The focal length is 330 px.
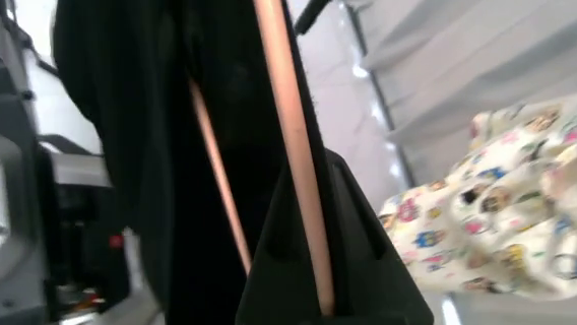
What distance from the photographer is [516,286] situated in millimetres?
396

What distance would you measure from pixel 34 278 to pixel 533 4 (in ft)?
4.575

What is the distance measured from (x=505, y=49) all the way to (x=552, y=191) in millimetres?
942

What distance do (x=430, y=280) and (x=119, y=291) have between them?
0.668m

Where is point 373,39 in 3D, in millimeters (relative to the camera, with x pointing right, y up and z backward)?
(421, 611, -1636)

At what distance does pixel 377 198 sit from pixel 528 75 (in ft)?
2.327

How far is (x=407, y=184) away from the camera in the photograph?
1545 mm

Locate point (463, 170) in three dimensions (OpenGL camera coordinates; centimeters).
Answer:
(34.9, -1.5, -65.4)

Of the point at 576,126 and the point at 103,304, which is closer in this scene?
the point at 576,126

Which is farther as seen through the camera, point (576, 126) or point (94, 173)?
point (94, 173)

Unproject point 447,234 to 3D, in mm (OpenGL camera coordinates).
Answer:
(284, -128, -584)

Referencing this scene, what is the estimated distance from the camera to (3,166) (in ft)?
0.950

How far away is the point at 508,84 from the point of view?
1161 mm

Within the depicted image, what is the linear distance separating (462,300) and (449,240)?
1029mm

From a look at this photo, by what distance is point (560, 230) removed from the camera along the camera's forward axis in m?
0.373

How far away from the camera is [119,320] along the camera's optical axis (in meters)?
0.705

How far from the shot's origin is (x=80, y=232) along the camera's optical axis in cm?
75.2

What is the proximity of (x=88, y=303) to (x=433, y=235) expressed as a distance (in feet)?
2.505

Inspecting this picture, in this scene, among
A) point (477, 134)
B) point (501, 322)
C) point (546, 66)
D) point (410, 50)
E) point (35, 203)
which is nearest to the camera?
point (35, 203)

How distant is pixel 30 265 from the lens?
28.7 centimetres

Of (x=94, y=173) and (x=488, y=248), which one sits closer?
(x=488, y=248)

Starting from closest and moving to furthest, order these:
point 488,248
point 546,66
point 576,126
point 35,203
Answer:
point 35,203, point 488,248, point 576,126, point 546,66

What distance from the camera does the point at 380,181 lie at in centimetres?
150.0
